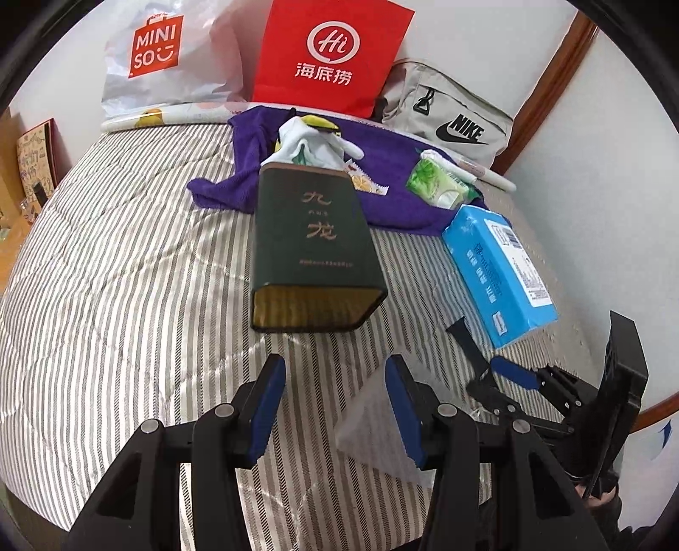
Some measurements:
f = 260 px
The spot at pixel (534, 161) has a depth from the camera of 52.6 centimeters.
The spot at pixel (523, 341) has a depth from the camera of 25.7 centimeters.
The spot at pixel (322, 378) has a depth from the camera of 17.4 centimeters.
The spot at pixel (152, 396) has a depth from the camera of 13.0 centimeters.
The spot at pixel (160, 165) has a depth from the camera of 23.6 centimeters.
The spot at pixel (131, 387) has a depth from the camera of 12.6 centimeters.
